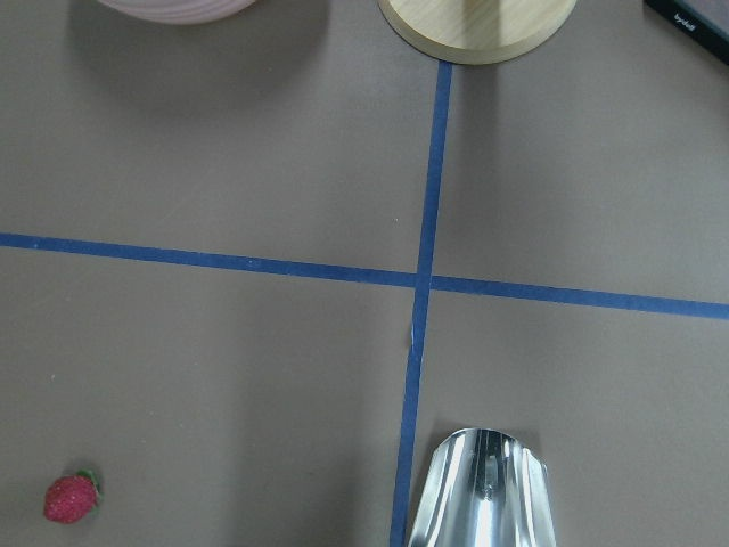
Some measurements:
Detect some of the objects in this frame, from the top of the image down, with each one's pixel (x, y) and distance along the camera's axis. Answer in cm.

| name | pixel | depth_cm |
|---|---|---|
| round wooden base | [474, 32] | 36.5 |
| shiny silver metal cup | [483, 488] | 33.5 |
| red strawberry | [68, 499] | 34.6 |

